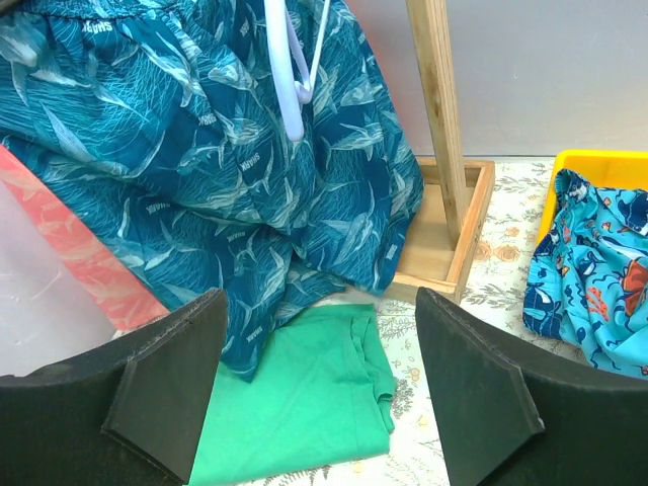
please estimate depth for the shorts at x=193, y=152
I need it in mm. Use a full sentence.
The shorts at x=193, y=152 have a depth from the camera of 384 millimetres.
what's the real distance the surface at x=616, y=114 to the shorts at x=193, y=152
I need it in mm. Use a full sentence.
The vector from the surface at x=616, y=114 to the shorts at x=193, y=152 has a length of 583 millimetres.
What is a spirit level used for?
Checking whether a surface is level or plumb.
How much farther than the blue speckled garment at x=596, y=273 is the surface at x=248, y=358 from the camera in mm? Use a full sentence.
The range offset of the surface at x=248, y=358 beyond the blue speckled garment at x=596, y=273 is 124 millimetres.
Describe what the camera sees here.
Two dark gripper fingers reach in from the bottom of the view, toward a table with a floral-patterned cover. A blue garment with a shark print hangs from a pale hanger, next to a wooden post and an open wooden box. A folded green cloth lies below it, and a yellow bin on the right holds another blue patterned cloth.
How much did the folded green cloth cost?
Can't tell from the photo.
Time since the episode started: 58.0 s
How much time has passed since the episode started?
58.0 s
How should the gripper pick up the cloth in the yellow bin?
Pinch a loose fold gently and lift slowly.
